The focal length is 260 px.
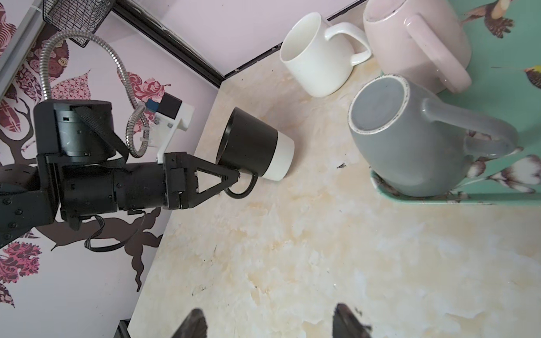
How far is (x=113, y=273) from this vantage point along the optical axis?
0.701 metres

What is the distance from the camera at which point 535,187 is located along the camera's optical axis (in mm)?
202

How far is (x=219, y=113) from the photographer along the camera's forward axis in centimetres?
74.6

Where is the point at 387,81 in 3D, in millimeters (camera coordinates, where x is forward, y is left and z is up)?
(214, -94, 67)

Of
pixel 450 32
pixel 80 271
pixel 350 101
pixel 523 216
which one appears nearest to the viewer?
pixel 523 216

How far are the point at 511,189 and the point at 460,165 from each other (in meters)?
0.038

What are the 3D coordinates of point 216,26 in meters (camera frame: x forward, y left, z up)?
(0.695, 0.144, 0.355)

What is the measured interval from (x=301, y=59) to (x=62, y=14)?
1.968ft

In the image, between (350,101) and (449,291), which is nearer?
(449,291)

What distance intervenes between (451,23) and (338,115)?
0.171m

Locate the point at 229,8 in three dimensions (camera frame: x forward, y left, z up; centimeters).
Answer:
(63.1, 10.0, 36.2)

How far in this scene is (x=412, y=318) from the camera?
9.05 inches

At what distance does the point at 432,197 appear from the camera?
251mm

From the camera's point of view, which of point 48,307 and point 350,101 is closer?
point 350,101

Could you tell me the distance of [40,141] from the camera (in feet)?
0.875

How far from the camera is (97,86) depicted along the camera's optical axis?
0.680 meters

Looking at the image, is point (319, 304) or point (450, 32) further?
point (319, 304)

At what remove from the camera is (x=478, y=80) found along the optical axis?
0.862 feet

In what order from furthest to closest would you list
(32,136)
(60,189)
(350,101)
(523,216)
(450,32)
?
1. (32,136)
2. (350,101)
3. (60,189)
4. (450,32)
5. (523,216)

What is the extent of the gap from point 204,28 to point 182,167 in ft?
1.737

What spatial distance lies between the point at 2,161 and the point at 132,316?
448 millimetres

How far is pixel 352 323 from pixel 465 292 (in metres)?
0.191

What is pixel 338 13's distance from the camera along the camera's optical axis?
531mm
